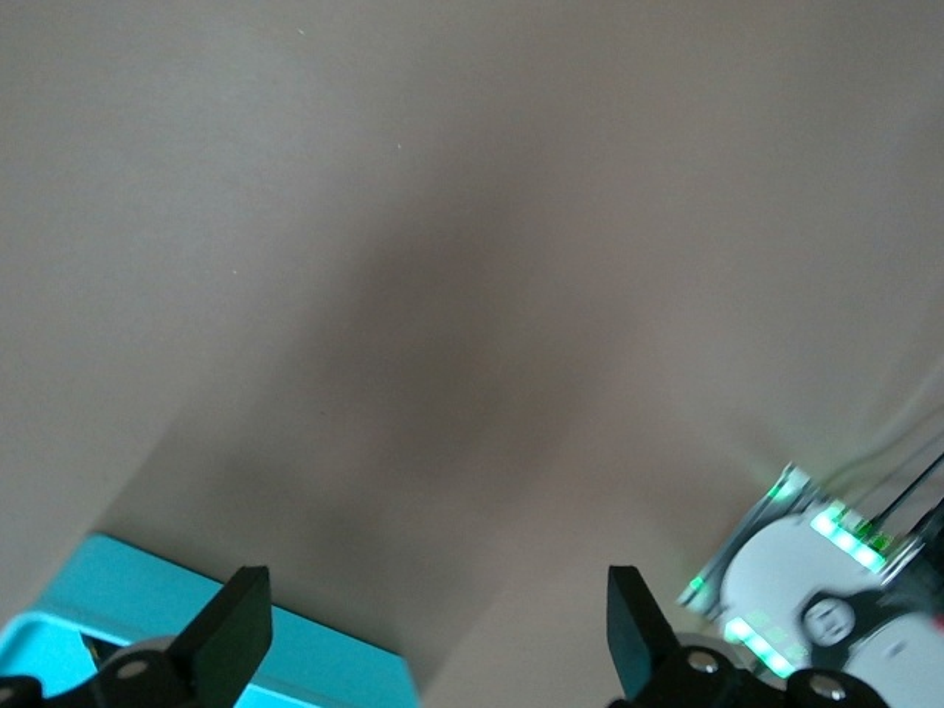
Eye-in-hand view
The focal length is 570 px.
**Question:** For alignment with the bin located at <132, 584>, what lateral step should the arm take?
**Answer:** Probably 0.229 m to the left.

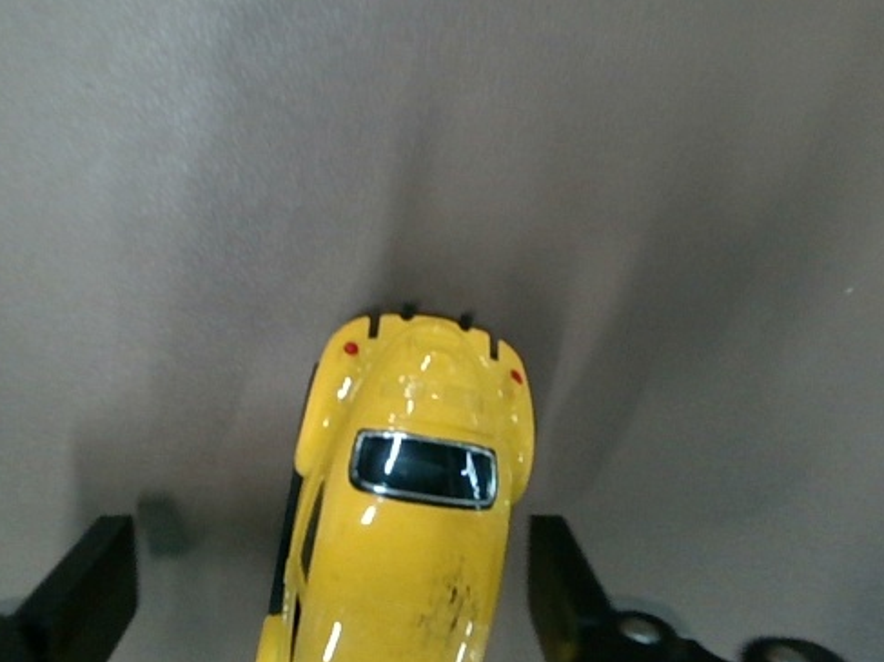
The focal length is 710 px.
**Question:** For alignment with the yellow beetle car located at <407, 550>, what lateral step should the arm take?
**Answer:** Probably 0.015 m to the right.

